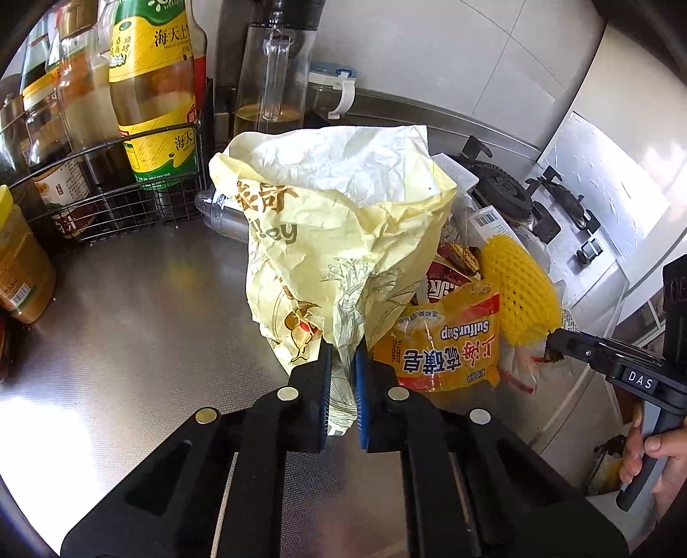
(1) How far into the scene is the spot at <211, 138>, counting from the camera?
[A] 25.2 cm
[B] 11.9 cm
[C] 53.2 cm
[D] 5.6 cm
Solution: A
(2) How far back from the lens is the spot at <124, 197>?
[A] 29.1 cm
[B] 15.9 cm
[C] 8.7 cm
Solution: B
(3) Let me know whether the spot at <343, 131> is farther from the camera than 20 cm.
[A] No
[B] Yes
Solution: A
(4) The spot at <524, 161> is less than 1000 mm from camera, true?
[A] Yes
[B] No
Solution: A
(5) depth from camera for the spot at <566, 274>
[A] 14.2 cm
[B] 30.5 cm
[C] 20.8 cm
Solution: B
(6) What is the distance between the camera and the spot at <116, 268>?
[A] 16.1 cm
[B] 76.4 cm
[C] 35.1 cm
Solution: A
